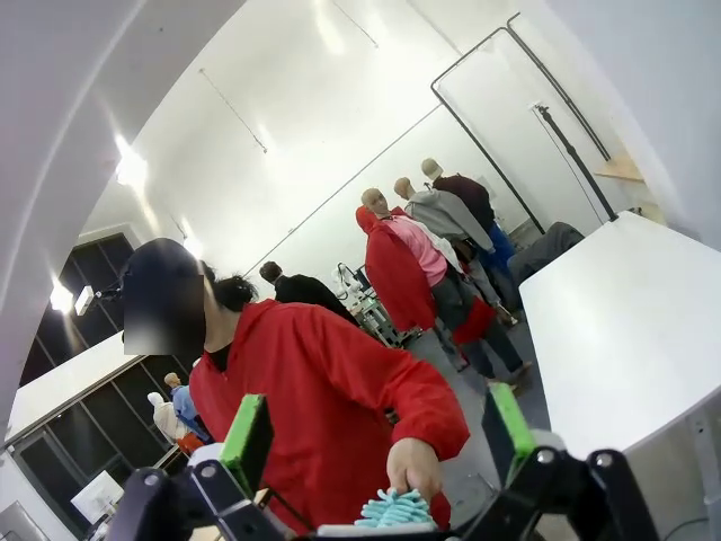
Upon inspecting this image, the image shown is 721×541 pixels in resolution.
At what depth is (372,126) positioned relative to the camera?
5.499 meters

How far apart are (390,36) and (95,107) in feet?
15.781

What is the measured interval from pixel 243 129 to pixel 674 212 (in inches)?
232.90

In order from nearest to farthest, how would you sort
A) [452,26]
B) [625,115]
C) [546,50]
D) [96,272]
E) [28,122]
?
[625,115] → [28,122] → [546,50] → [452,26] → [96,272]

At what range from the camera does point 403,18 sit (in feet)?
16.264

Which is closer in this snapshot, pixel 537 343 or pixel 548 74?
pixel 537 343

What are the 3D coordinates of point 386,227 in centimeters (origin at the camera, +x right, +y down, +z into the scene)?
(16.0, -32.6, 242.6)

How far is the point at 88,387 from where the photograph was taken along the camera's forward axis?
5811 mm

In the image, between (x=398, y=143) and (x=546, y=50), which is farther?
(x=398, y=143)

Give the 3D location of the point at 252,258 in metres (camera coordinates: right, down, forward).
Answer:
(-1.758, -0.370, 6.467)

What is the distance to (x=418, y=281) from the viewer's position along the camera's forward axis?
236.6cm

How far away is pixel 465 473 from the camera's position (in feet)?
6.557

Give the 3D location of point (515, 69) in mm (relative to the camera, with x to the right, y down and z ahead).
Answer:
(1328, -1816, 2971)

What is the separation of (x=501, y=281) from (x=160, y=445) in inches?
276.43

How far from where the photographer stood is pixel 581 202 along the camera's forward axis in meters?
3.116

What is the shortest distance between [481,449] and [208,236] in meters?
5.737

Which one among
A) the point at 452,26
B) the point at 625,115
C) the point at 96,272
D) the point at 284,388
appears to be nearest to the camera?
the point at 284,388

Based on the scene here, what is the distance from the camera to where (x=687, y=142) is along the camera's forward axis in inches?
36.61

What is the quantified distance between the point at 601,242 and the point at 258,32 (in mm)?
5897

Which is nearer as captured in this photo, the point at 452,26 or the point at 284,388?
the point at 284,388

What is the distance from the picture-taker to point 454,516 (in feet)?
4.208

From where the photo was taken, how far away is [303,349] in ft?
2.579

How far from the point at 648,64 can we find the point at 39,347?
8095 mm
